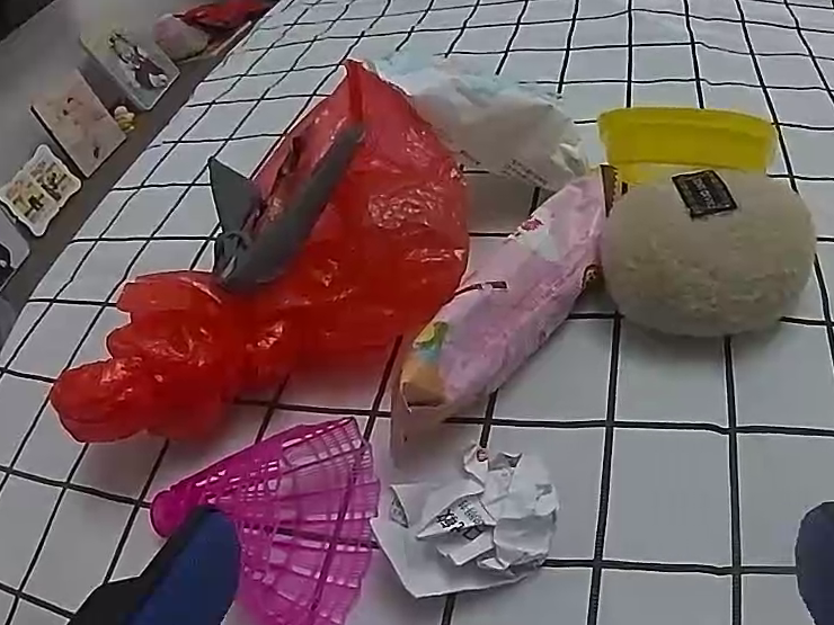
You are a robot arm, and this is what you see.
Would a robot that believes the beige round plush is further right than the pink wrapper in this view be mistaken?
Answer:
No.
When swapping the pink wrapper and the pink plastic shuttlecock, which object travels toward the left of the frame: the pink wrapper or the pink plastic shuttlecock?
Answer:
The pink wrapper.
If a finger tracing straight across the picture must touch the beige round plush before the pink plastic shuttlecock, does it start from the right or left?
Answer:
Right.
